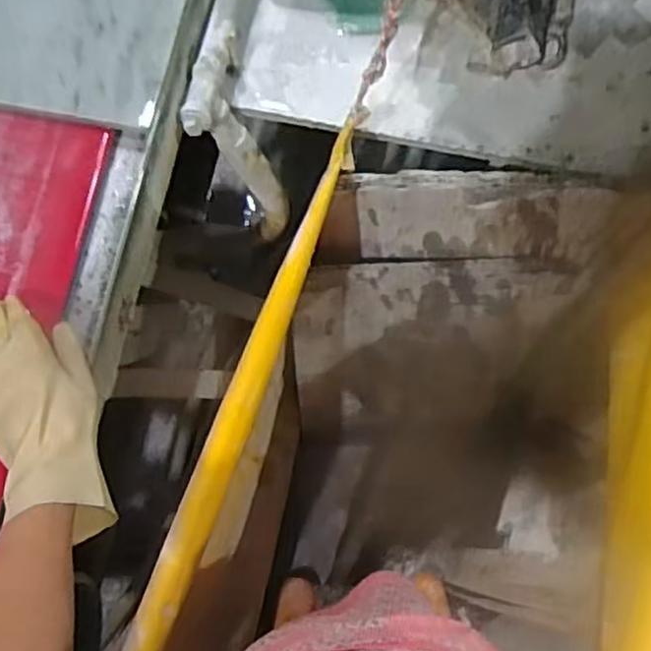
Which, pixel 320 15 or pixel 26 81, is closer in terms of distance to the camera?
pixel 26 81

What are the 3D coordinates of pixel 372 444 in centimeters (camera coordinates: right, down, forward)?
(8.8, 24.1, 132.2)

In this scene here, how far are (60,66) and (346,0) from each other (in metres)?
0.276

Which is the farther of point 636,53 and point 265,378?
point 636,53

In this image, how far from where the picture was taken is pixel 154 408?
128.2 cm

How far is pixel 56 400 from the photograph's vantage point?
0.475m

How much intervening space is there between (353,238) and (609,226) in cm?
24.3

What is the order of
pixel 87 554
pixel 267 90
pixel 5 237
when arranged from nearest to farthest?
1. pixel 5 237
2. pixel 267 90
3. pixel 87 554

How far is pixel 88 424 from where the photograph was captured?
0.487 m

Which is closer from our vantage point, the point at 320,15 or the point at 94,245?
the point at 94,245

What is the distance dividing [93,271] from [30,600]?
0.293 metres

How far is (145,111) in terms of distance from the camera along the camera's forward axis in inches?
23.89

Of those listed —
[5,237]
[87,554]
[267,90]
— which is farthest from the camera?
[87,554]

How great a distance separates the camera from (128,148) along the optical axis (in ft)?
2.020

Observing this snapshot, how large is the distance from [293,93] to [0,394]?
1.297 ft

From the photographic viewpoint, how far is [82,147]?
0.609 metres

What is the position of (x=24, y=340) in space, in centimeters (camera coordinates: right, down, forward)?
(-22.8, 1.3, 49.8)

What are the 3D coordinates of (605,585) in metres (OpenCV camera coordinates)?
(0.227, 0.215, 0.545)

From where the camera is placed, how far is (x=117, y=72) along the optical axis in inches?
24.33

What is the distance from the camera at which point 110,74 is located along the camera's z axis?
2.030 feet

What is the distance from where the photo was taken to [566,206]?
2.206 feet

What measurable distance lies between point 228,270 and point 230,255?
35 millimetres

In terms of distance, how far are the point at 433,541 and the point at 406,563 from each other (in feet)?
0.213
